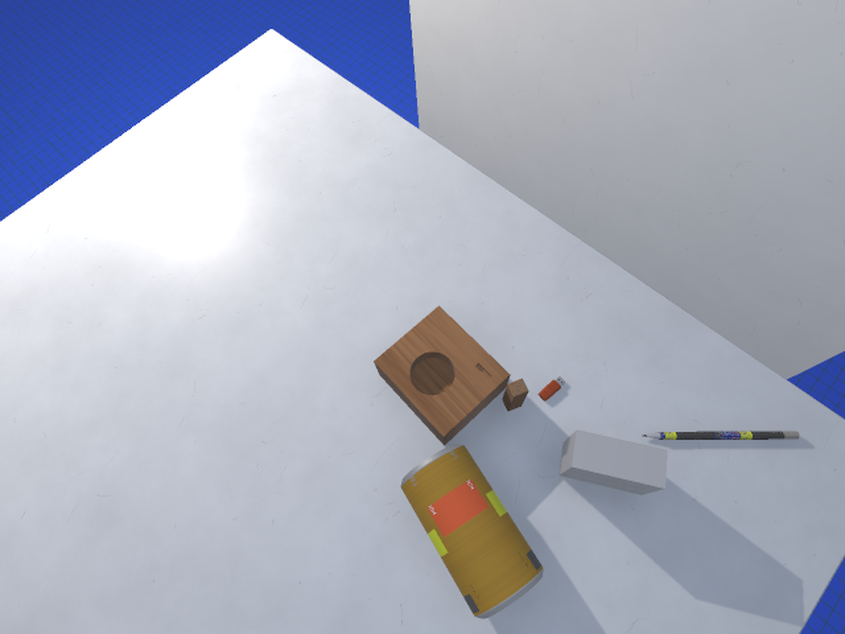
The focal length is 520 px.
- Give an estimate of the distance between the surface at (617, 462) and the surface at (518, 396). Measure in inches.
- 3.8 inches
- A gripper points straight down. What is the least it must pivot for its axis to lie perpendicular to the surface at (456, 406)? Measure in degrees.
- 0 deg
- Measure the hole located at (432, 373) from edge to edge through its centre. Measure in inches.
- 1.6 inches
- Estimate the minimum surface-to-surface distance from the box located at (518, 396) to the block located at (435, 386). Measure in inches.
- 0.2 inches
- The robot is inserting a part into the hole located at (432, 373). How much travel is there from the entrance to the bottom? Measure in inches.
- 0.7 inches
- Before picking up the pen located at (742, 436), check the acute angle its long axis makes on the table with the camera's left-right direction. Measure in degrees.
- 0 deg
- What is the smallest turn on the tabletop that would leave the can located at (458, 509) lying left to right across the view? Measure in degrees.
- 58 deg
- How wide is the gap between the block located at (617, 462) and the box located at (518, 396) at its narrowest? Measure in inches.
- 2.0 inches
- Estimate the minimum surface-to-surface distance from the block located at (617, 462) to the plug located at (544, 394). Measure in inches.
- 1.6 inches
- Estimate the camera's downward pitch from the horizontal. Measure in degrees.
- 66 deg
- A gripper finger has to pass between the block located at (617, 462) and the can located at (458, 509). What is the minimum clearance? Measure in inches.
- 2.4 inches
